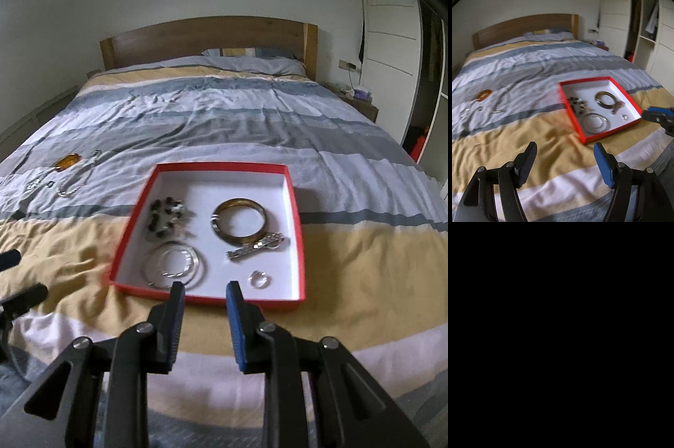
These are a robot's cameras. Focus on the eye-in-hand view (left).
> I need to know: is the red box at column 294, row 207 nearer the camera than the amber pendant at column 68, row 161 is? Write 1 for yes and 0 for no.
1
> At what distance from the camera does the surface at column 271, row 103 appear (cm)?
Close to 63.0 centimetres.
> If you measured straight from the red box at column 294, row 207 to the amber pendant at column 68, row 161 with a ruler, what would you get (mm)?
539 millimetres or so.
